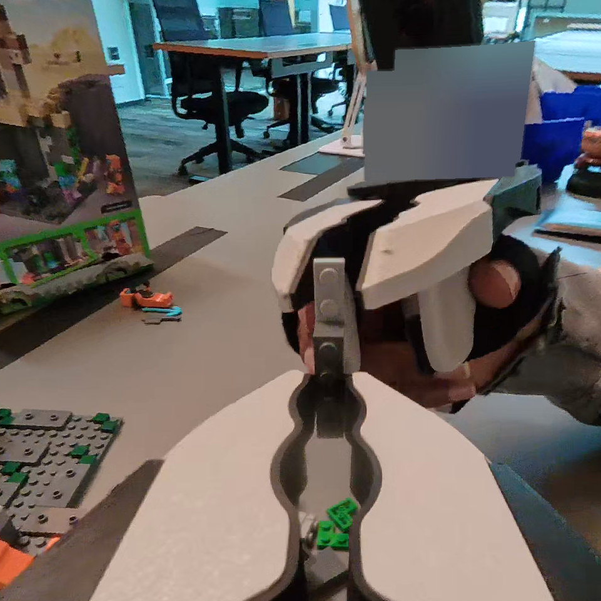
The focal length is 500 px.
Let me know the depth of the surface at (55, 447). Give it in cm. About 30.1 centimeters.
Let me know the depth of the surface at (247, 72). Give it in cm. About 442.3 centimeters.
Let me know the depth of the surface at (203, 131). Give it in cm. About 515.9 centimeters.
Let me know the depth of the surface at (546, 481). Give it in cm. About 27.3 centimeters.
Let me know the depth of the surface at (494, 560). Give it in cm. About 6.7 centimeters.
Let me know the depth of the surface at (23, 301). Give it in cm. About 47.1 centimeters.
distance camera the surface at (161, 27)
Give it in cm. About 359.2 centimeters.
